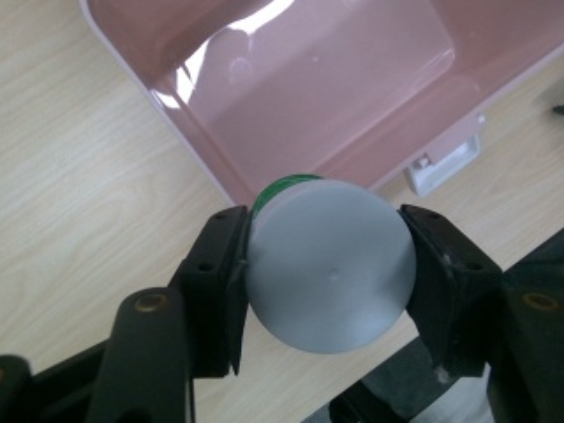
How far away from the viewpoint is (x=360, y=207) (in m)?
0.089

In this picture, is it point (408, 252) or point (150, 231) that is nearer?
point (408, 252)

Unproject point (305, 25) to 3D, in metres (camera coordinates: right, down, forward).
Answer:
(0.018, -0.142, 0.292)

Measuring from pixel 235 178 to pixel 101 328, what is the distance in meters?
0.165

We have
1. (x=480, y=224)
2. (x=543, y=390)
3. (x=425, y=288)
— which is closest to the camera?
(x=543, y=390)

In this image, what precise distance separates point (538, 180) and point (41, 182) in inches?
16.40

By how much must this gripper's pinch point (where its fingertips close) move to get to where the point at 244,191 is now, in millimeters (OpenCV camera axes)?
(-41, -24, 190)

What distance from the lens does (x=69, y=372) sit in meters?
0.064

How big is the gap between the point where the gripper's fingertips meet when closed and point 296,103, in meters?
0.210

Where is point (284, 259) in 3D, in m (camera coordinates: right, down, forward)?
(0.001, 0.011, 0.088)

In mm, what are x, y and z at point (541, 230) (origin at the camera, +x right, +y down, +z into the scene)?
(242, 17, 350)

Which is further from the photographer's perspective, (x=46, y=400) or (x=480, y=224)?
(x=480, y=224)

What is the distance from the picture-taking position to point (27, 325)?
30.6 centimetres

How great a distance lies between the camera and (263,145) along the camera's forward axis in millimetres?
304

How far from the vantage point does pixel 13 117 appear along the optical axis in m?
0.279

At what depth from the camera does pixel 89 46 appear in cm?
27.6

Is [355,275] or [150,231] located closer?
[355,275]

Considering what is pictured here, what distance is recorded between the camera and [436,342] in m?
0.080

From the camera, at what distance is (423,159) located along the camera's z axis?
7.56 inches

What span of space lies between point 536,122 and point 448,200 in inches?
4.09

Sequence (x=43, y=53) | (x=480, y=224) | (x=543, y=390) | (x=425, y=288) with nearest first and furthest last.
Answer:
(x=543, y=390), (x=425, y=288), (x=43, y=53), (x=480, y=224)

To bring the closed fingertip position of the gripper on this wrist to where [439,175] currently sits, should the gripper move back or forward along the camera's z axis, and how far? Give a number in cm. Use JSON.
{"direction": "forward", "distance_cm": 10.4}

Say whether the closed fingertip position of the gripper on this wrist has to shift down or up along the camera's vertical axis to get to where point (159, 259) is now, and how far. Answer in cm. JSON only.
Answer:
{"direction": "down", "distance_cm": 3.2}

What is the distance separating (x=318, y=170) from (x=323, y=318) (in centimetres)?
23.0

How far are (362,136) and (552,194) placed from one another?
0.192m

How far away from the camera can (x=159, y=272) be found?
0.311 m
